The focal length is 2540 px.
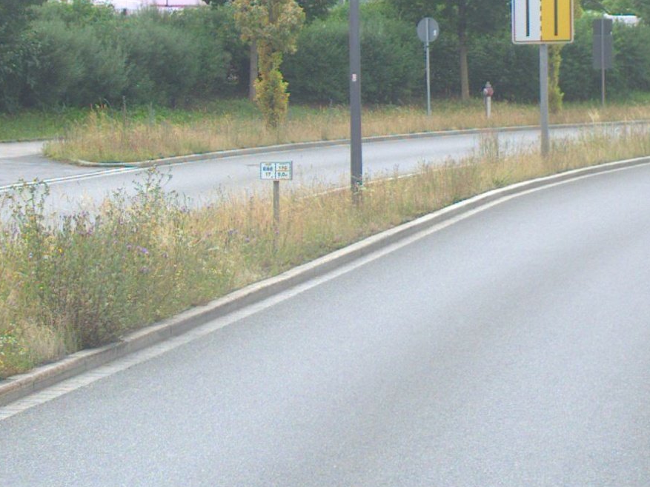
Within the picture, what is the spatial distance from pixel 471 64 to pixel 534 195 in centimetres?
4325

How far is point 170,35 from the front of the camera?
63.8 metres

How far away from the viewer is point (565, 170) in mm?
41881

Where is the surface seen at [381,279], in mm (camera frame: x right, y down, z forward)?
(510, 326, 23201)

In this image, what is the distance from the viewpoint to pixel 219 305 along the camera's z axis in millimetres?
19105

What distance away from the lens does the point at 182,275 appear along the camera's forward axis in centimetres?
1854

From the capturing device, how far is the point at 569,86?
67.8 meters

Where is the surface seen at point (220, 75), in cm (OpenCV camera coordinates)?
(-270, -432, 6570)

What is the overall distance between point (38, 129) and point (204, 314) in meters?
38.2

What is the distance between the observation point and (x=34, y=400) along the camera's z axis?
1382 centimetres

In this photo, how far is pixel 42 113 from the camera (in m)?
59.0

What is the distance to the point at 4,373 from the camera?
45.8 ft

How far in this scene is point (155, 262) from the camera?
18071mm

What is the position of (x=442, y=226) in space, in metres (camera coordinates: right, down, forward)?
(1.35, -0.20, 29.17)
